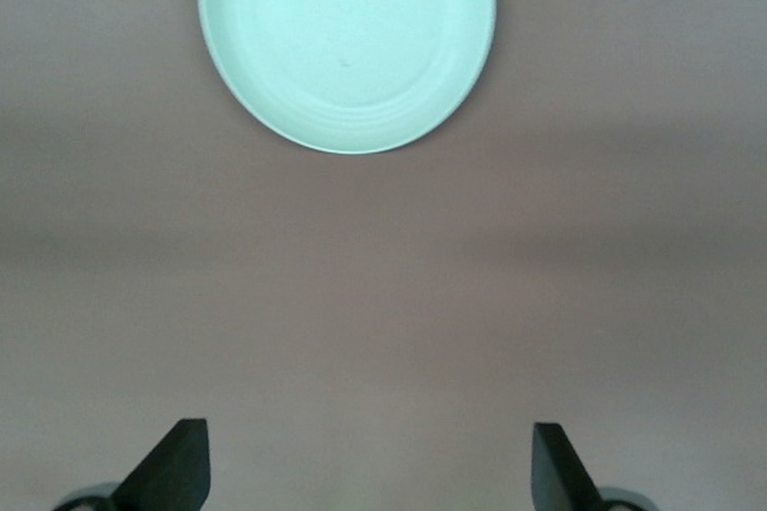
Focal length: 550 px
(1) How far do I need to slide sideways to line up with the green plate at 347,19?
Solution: 1.5 inches to the left
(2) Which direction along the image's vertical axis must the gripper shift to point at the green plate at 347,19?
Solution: up
